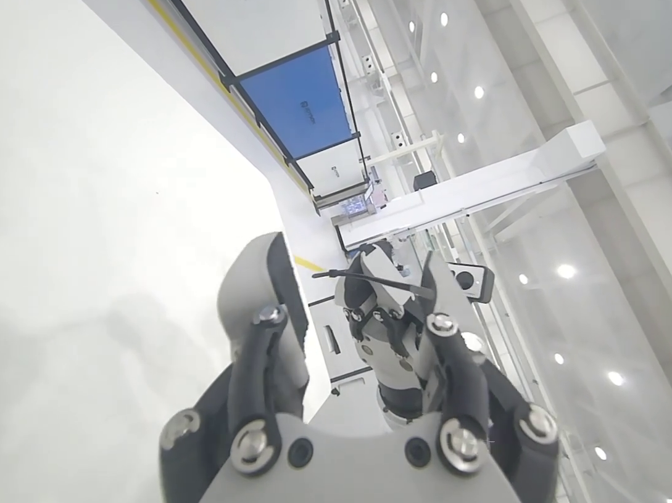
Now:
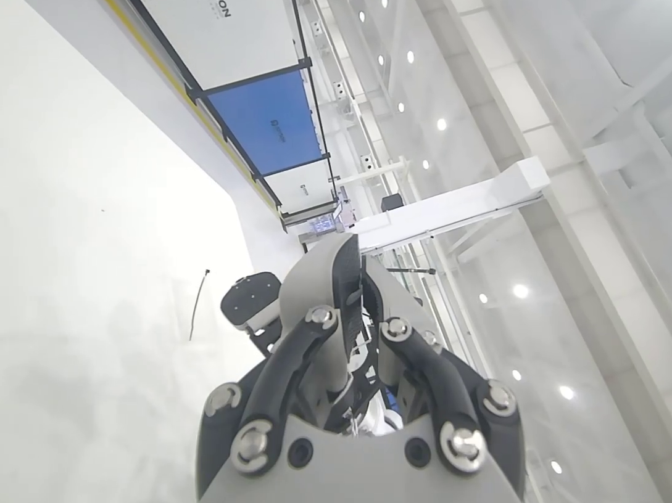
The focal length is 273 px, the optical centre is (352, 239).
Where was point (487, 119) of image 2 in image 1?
[532, 83]
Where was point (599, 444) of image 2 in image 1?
[652, 432]
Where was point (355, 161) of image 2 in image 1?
[385, 139]
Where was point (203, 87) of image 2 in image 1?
[236, 73]
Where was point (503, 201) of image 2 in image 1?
[548, 174]
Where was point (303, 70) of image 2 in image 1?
[331, 46]
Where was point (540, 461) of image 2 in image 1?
[583, 446]
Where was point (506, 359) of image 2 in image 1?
[548, 342]
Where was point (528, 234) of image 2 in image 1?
[577, 209]
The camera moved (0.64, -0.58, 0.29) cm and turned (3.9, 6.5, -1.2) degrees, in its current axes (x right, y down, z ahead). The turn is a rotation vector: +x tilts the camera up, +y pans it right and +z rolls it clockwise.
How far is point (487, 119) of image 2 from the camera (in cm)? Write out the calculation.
In image 1: (532, 83)
Lens distortion: small
With the camera's turn undone = (532, 83) rotated by (-3.9, -6.5, 1.2) degrees = (488, 119)
Disparity in x = 488 - 487 = 1 px, too small to triangulate
Estimated depth ≈ 339.5 cm
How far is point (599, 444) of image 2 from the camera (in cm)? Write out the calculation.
In image 1: (652, 432)
Lens distortion: small
With the camera's turn undone = (652, 432) rotated by (-3.9, -6.5, 1.2) degrees = (599, 444)
Disparity in x = 599 - 599 = 0 px, too small to triangulate
Estimated depth ≈ 302.8 cm
